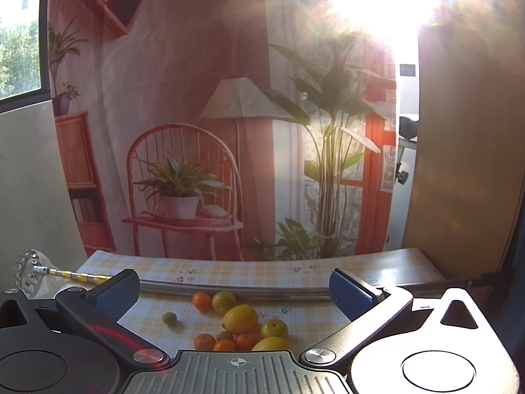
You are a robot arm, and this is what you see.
Input: need width of the large lemon at pixel <240, 319>
(Unit: millimetres) Use a full sentence.
Output: The span of the large lemon at pixel <240, 319> from edge to edge is 63 mm.
Input: Find the depth of the large lemon at pixel <240, 319>. (Unit: millimetres) Use a full sentence.
Output: From the viewpoint of this photo, the large lemon at pixel <240, 319> is 474 mm away.
Input: What's the distance to the small brown round fruit at pixel <203, 342> from the camera position in millimetres? Use a full sentence.
Output: The picture puts the small brown round fruit at pixel <203, 342> at a depth of 447 mm.
